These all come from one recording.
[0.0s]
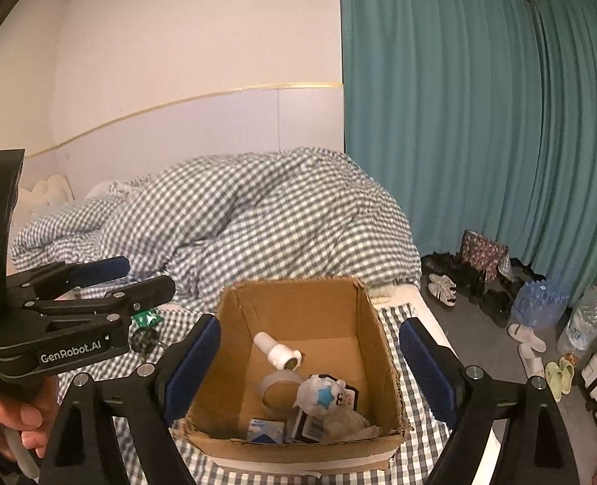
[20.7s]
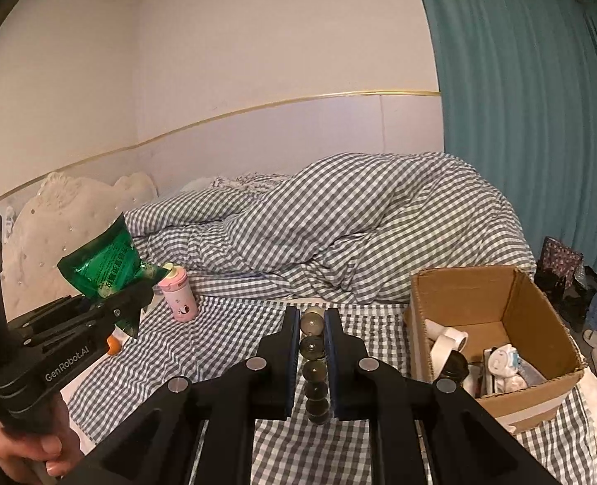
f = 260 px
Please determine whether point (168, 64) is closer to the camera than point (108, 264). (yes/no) no
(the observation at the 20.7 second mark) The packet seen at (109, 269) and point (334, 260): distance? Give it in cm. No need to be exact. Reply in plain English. approx 49 cm
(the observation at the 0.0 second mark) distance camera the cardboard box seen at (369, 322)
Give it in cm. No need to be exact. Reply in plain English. About 34 cm.
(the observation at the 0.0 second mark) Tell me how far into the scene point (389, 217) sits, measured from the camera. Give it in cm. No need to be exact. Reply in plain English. Somewhere near 63 cm.
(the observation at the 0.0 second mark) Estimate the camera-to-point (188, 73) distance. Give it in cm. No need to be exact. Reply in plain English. Close to 107 cm.
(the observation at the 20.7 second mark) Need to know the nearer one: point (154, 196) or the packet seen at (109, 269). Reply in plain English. The packet seen at (109, 269) is closer to the camera.
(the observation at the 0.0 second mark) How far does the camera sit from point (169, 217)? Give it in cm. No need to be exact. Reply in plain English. It's about 52 cm away.
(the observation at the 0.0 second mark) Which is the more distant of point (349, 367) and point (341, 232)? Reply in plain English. Point (341, 232), I'd say.
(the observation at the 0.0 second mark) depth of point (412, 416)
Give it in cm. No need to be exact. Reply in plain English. The depth is 29 cm.
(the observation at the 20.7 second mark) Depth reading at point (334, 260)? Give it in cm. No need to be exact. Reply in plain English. Its depth is about 58 cm.
